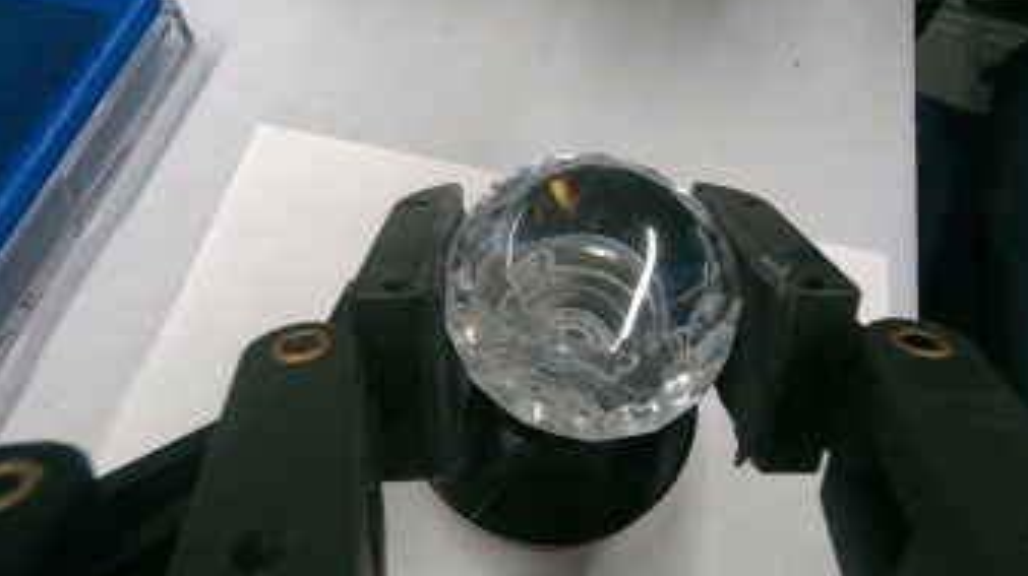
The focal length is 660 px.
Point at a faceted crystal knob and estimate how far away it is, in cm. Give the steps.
Pixel: (593, 297)
Edge pixels: (449, 257), (730, 338)
Apparent size = sqrt((730 - 449)**2 + (338 - 257)**2) = 292 px
True size ~ 3.8 cm
Distance from the camera = focal length * true size / apparent size = 660 * 3.8 / 292 = 8.6 cm
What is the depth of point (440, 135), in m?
0.157
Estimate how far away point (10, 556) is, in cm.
5.0
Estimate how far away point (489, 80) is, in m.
0.165
